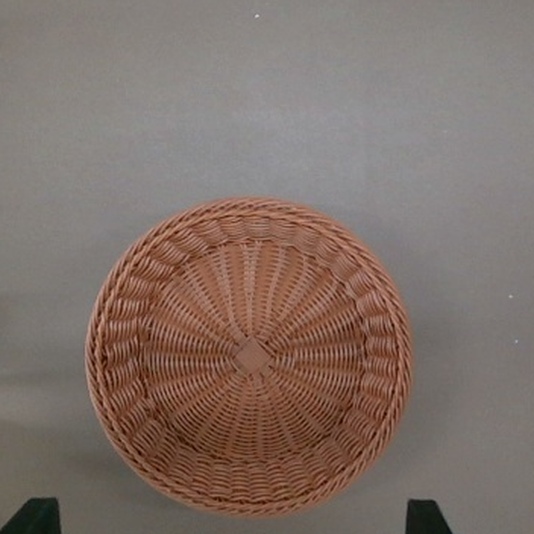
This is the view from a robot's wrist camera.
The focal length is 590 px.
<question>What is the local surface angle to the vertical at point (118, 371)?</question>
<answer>29°</answer>
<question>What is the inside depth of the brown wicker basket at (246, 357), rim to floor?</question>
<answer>48 millimetres</answer>
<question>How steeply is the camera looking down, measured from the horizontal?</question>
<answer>86°</answer>
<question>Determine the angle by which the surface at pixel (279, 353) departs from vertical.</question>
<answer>83°</answer>
